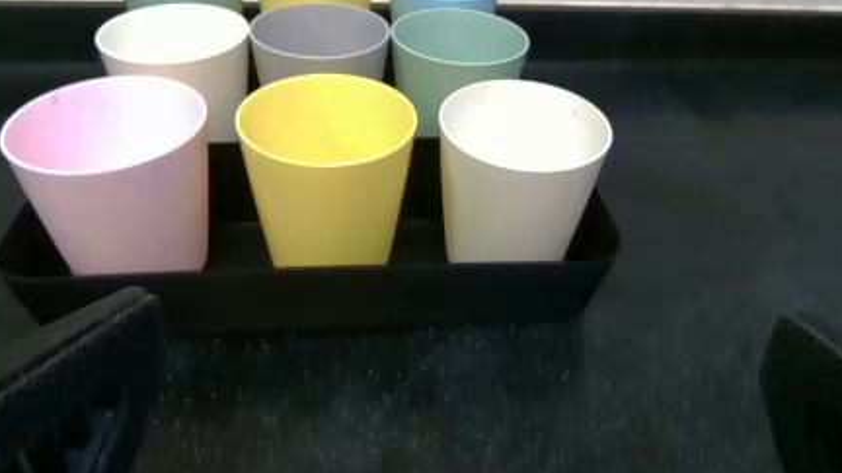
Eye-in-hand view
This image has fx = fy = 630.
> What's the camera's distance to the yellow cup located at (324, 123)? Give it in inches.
12
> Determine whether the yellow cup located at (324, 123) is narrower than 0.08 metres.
Yes
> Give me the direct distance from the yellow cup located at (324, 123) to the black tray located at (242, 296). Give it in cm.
9
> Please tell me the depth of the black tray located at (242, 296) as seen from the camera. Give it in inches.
10
